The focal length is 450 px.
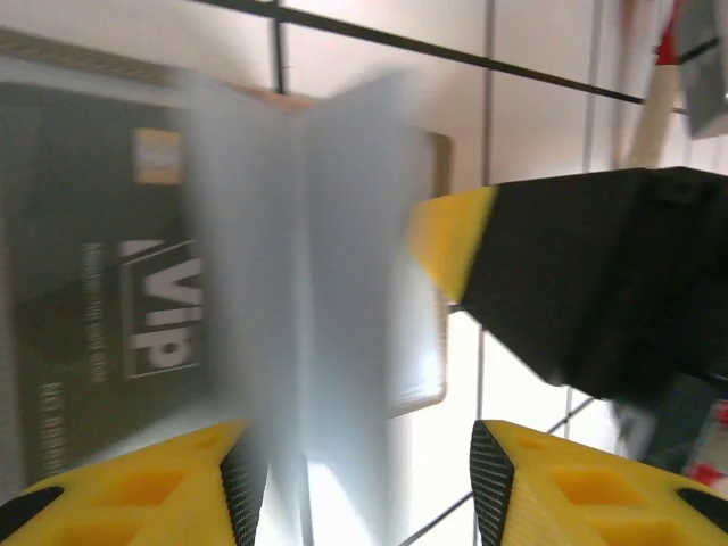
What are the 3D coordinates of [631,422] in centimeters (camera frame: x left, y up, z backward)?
(-6.4, -3.5, -10.5)

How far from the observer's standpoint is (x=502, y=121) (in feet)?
0.64

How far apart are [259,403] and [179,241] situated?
0.05 meters

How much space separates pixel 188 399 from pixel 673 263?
124mm

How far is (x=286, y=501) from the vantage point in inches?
5.76

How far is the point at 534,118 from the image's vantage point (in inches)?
8.35

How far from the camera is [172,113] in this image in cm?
9.8

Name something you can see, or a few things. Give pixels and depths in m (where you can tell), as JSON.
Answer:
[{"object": "dark card", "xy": [124, 306], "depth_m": 0.096}, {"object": "clear sleeve", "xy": [306, 284]}]

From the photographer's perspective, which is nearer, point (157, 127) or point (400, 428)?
point (157, 127)

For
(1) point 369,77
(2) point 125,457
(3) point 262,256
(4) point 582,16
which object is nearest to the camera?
(2) point 125,457

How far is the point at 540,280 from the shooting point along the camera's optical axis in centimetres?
11.8

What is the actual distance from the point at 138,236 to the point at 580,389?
0.12 metres

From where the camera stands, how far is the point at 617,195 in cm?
10.8

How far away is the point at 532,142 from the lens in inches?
8.44

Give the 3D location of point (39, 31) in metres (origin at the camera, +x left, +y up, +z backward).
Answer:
(0.064, 0.048, -0.088)

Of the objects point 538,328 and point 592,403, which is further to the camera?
point 592,403

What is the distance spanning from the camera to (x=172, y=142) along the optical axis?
0.323 feet

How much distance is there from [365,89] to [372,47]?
0.01 m
